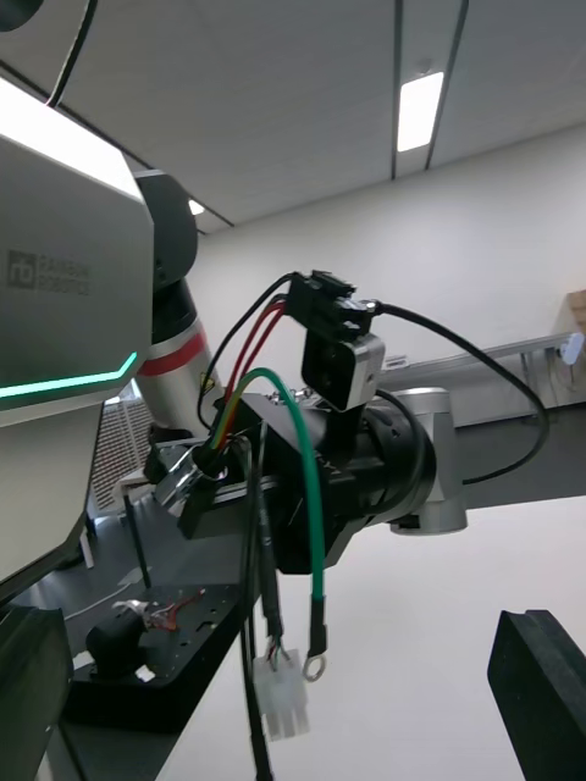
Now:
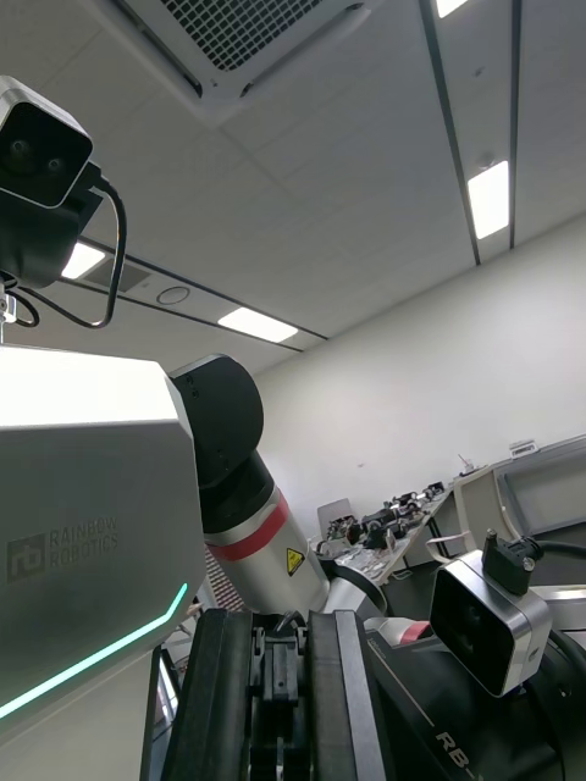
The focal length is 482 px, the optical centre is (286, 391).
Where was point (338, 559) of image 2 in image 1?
hidden
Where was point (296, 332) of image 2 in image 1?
[201, 212]
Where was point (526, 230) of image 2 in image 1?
[444, 153]
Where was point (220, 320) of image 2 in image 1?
hidden
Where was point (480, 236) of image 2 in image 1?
[400, 149]
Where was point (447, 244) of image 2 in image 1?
[369, 150]
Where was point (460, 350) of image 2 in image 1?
[360, 262]
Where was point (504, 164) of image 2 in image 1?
[440, 75]
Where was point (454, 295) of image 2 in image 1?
[365, 206]
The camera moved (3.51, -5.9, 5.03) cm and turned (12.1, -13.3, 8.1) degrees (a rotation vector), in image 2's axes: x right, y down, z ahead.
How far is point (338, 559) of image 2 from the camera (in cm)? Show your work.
In image 1: hidden, so can't triangulate
Estimated depth ≈ 308.1 cm
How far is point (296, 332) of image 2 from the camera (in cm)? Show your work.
In image 1: (201, 212)
Lens distortion: small
Corrected for the turn = (201, 212) rotated by (-12.1, 13.3, -8.1) degrees = (299, 328)
Parallax in y = 328 - 332 = -4 px, too small to triangulate
Estimated depth ≈ 500.5 cm
